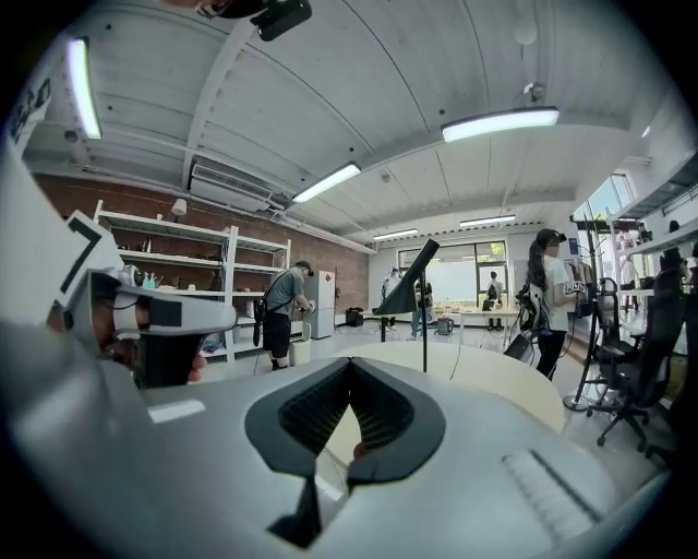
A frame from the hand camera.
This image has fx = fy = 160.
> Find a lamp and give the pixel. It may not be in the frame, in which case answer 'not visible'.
<406, 287>
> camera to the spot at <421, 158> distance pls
It's roughly 1.77m from the lens.
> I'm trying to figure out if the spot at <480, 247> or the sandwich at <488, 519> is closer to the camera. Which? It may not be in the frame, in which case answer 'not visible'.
not visible
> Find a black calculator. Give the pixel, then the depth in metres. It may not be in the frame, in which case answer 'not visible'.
not visible
